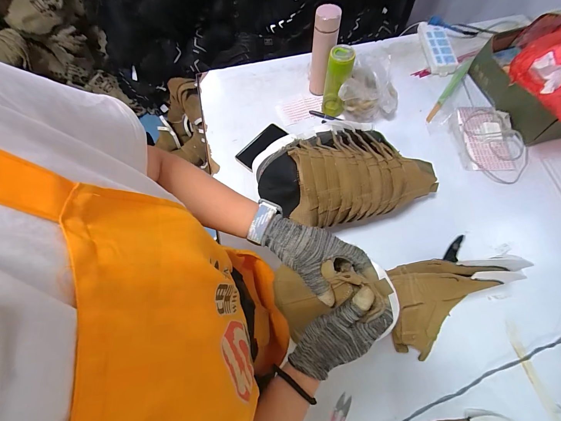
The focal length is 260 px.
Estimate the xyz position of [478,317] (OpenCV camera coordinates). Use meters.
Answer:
(0.437, 0.235, 0.575)

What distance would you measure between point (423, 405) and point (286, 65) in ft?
3.38

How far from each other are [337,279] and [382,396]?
1.179 feet

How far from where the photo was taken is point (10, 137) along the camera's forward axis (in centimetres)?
15.8

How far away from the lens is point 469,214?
67.4 centimetres

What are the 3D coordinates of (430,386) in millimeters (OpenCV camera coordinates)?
(297, 348, 515)

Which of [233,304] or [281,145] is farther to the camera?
[281,145]

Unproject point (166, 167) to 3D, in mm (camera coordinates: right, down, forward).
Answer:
(-152, -58, 349)

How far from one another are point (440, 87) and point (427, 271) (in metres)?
0.68

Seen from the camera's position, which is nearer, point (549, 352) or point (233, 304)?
point (233, 304)

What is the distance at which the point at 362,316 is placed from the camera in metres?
0.34

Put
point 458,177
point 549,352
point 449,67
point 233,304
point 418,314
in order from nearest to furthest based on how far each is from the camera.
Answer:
1. point 233,304
2. point 418,314
3. point 549,352
4. point 458,177
5. point 449,67

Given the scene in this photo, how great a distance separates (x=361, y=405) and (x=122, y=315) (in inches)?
21.34

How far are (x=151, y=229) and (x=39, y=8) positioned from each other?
6.761 feet

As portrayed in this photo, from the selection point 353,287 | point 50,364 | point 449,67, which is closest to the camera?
point 50,364

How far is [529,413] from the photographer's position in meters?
0.50

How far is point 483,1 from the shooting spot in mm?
1153

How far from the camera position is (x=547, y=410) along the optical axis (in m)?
0.50

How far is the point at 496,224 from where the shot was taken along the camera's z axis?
2.179ft

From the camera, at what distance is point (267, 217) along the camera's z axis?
375 millimetres

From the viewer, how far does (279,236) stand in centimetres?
37.0

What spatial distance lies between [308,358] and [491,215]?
638 mm

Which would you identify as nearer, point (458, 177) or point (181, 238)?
point (181, 238)
